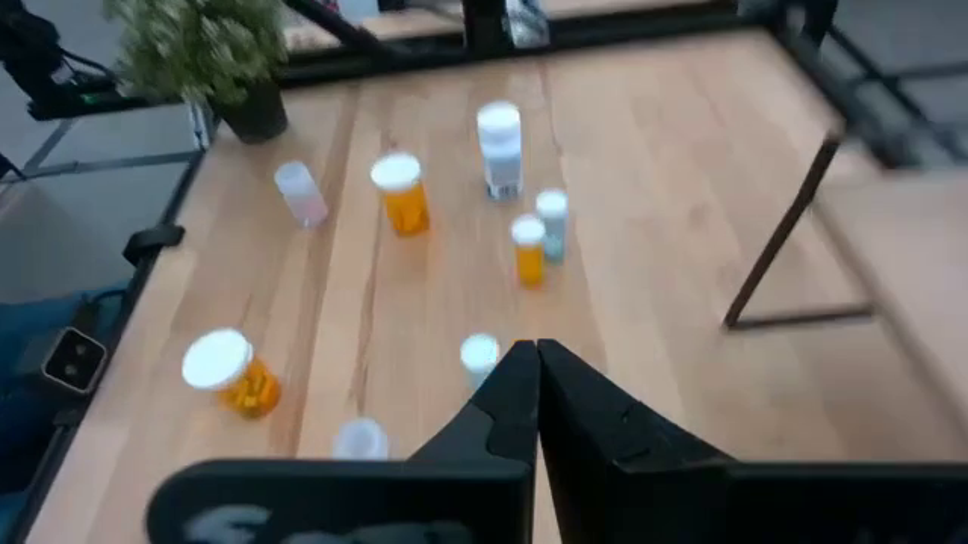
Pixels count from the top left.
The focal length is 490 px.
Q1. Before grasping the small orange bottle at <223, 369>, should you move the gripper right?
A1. No

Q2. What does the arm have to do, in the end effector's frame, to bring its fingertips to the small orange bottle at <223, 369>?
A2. 18.8cm left, 11.9cm down and 18.8cm forward

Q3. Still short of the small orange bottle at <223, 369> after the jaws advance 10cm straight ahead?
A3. Yes

